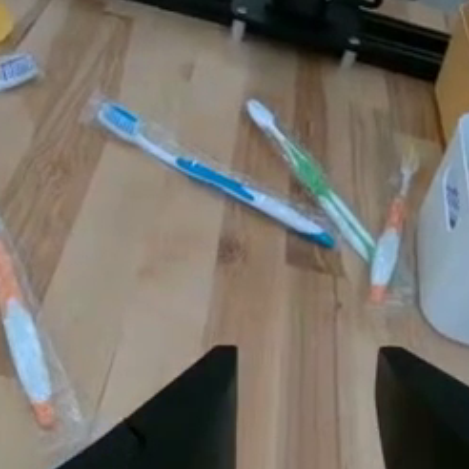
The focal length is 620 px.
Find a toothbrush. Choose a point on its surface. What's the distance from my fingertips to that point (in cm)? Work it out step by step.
Where the fingertips would meet: at (307, 371), depth ≈ 10.9 cm
Toothbrush: at (121, 121), depth ≈ 43.2 cm
Ahead = object depth - fingertip depth = 43.2 - 10.9 = 32.3 cm
Right of the fingertips ≈ -9.9 cm
Down from the fingertips ≈ -11.9 cm
Total distance = sqrt(ahead^2 + right^2 + down^2) = sqrt(32.3^2 + (-9.9)^2 + (-11.9)^2) = 35.8 cm
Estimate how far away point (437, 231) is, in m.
0.39
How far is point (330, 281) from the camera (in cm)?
39.1
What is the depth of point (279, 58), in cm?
56.5
